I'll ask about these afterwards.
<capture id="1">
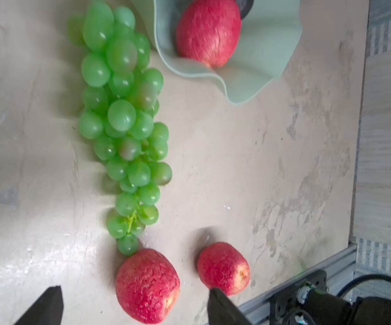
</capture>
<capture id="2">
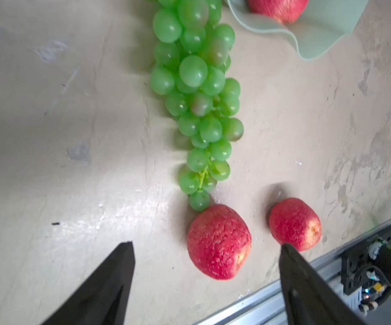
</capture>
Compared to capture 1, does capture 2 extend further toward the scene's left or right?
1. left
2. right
1.
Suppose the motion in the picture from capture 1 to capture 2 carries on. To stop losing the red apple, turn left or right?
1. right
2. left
1.
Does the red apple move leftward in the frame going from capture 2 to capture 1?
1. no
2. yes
2.
